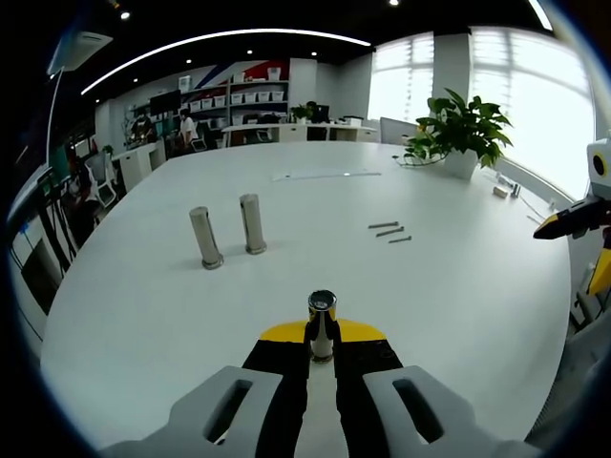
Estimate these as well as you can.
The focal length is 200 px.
Prompt: What depth would a depth sensor at the camera report for the point at x=331, y=385 in millimeters? No need to be exact. Just the number.
Response: 107

Prompt: Tell me how far into the scene the point at x=314, y=98 sits, measured from the camera. In millimeters, please. No need to be exact. Just the number.
Response: 4482

Prompt: Looking at this photo, what's the depth of the point at x=160, y=314 in millimeters? No need to be exact. Just the number.
Response: 134

Prompt: How much distance separates the camera from the point at x=389, y=214 in millimeters? No need to be exact. Just the number.
Response: 319

Prompt: How far back from the lens is the point at x=383, y=125 in millimeters? No need to be exact. Just the number.
Response: 1406

Prompt: In the actual world, the point at x=389, y=214 is how far from the point at x=160, y=314 in millimeters? No need to be exact. Just the number.
Response: 342

Prompt: Next, the distance between the point at x=247, y=126 and the point at x=383, y=125. In millimeters, please. No need to be exact. Just the number.
Response: 2333

